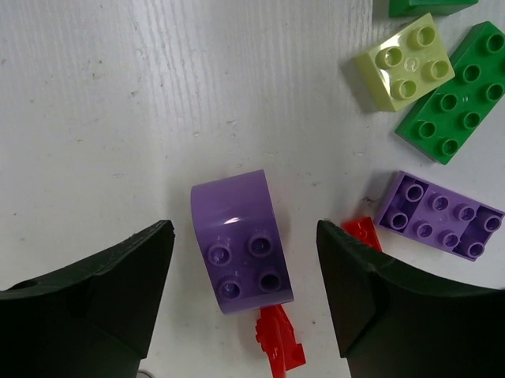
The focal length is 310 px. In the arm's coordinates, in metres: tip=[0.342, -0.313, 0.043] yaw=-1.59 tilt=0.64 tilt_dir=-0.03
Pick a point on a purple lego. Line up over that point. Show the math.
Purple lego: at (232, 210)
Where the gripper would land: (242, 226)
Error right in the picture ≈ -0.002 m
Error up in the picture ≈ 0.018 m
Picture right, in the arm's axes = (cos(yaw), sin(yaw)) = (cos(-1.59), sin(-1.59)) = (-0.019, -1.000)
Picture up, in the arm's axes = (-sin(yaw), cos(yaw)) = (1.000, -0.019)
Move = error right × picture right + error up × picture up = -0.002 × (-0.019, -1.000) + 0.018 × (1.000, -0.019) = (0.018, 0.002) m
Goal = tip + move = (0.342, -0.313) + (0.018, 0.002) = (0.360, -0.311) m
Distance to move = √(0.018² + 0.002²) = 0.018 m
Lined up already (within 0.02 m)? 0.018 < 0.02, so yes
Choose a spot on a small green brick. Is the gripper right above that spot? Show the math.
Small green brick: at (439, 124)
Where the gripper would land: (242, 226)
Error right in the picture ≈ 0.100 m
Error up in the picture ≈ 0.047 m
Picture right, in the arm's axes = (cos(yaw), sin(yaw)) = (cos(-1.59), sin(-1.59)) = (-0.019, -1.000)
Picture up, in the arm's axes = (-sin(yaw), cos(yaw)) = (1.000, -0.019)
Move = error right × picture right + error up × picture up = 0.100 × (-0.019, -1.000) + 0.047 × (1.000, -0.019) = (0.045, -0.101) m
Goal = tip + move = (0.342, -0.313) + (0.045, -0.101) = (0.387, -0.414) m
Distance to move = √(0.045² + (-0.101)²) = 0.111 m
Lined up (within 0.02 m)? 0.111 ≥ 0.02, so no
